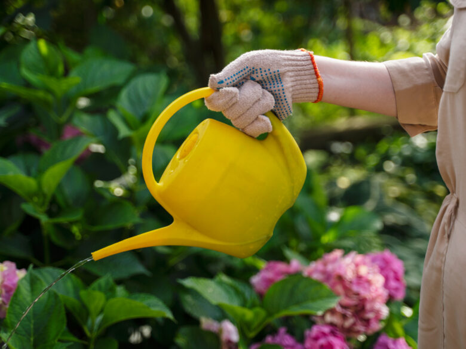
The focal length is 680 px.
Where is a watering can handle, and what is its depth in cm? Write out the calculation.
Location: (165, 119)
Edges: (142, 150), (269, 112)
Apparent size = √((269 - 142)² + (150 - 112)²) = 133 px
Real size ≈ 20.3 cm
Depth = focal length · real size / apparent size = 680 · 20.3 / 133 = 103.8 cm
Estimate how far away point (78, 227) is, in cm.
146.4
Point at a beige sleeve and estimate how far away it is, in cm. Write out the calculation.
Location: (417, 90)
Edges: (417, 57), (417, 133)
Apparent size = 133 - 57 = 76 px
Real size ≈ 12.7 cm
Depth = focal length · real size / apparent size = 680 · 12.7 / 76 = 113.6 cm
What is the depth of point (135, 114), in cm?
164.8
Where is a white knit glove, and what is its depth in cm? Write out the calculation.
Location: (269, 77)
Edges: (207, 105), (316, 70)
Apparent size = √((316 - 207)² + (105 - 70)²) = 114 px
Real size ≈ 18.3 cm
Depth = focal length · real size / apparent size = 680 · 18.3 / 114 = 109.2 cm
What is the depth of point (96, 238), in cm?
144.3
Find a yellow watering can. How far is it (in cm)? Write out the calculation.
Location: (219, 186)
Edges: (92, 254), (300, 152)
Apparent size = √((300 - 92)² + (254 - 152)²) = 232 px
Real size ≈ 36.6 cm
Depth = focal length · real size / apparent size = 680 · 36.6 / 232 = 107.3 cm
